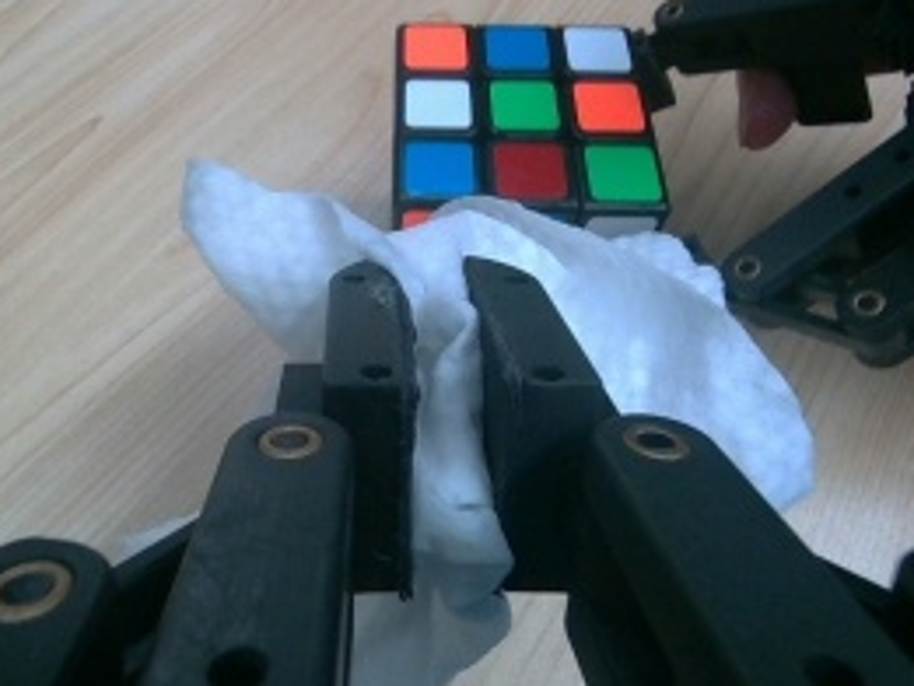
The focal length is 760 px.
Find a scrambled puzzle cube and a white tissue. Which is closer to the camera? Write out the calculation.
Scrambled puzzle cube: at (520, 117), depth ≈ 17.3 cm
White tissue: at (684, 369), depth ≈ 9.5 cm
Depths: 9.5 < 17.3
Closer to the camera: white tissue
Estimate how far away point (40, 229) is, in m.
0.230
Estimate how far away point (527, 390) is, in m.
0.076
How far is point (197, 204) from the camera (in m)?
0.115
